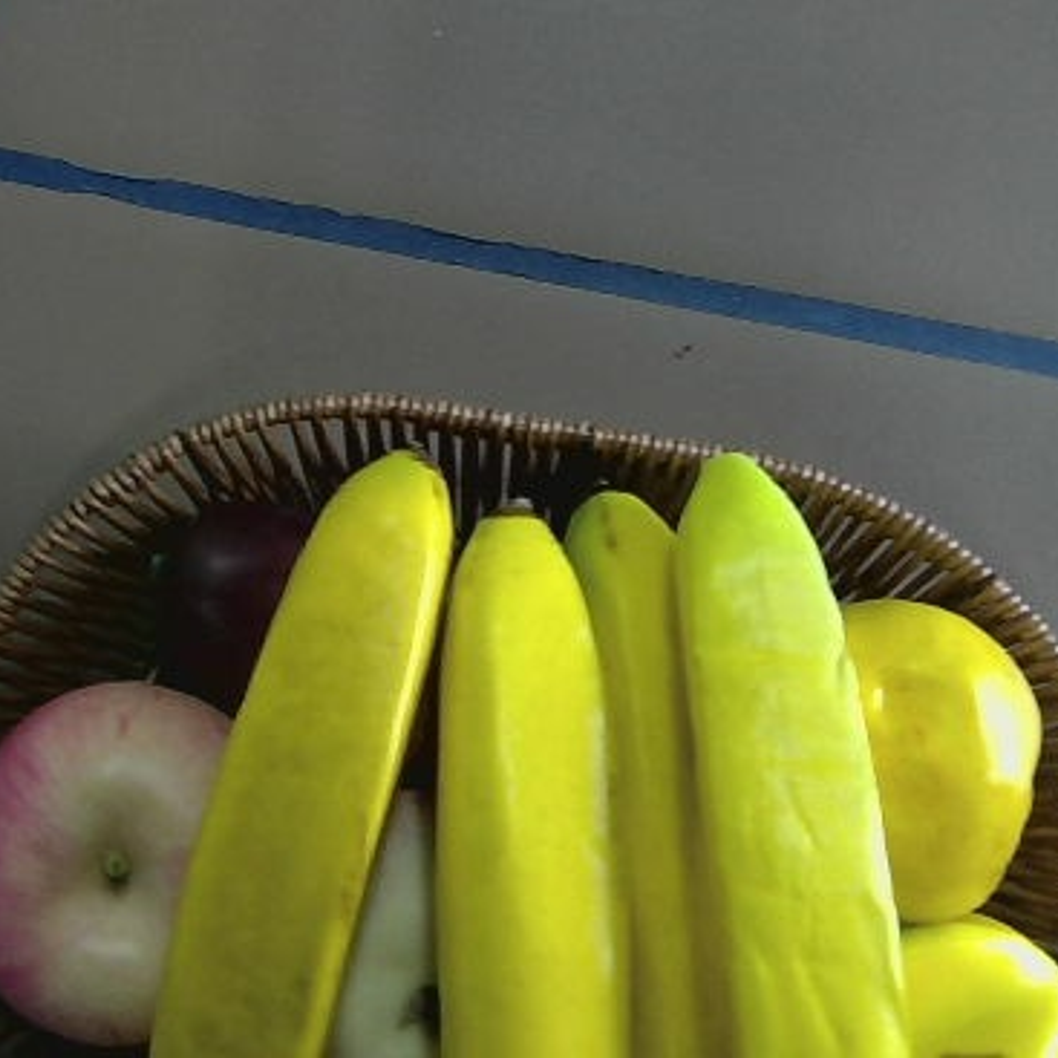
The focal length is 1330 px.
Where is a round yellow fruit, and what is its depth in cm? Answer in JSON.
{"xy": [947, 699], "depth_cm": 29.9}
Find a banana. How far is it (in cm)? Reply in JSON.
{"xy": [794, 848], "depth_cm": 26.2}
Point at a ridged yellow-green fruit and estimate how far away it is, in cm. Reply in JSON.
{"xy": [266, 915], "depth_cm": 28.0}
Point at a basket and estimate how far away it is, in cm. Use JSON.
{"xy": [70, 618], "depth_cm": 37.0}
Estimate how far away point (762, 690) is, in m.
0.28
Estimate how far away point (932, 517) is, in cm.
38.1
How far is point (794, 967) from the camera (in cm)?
25.4
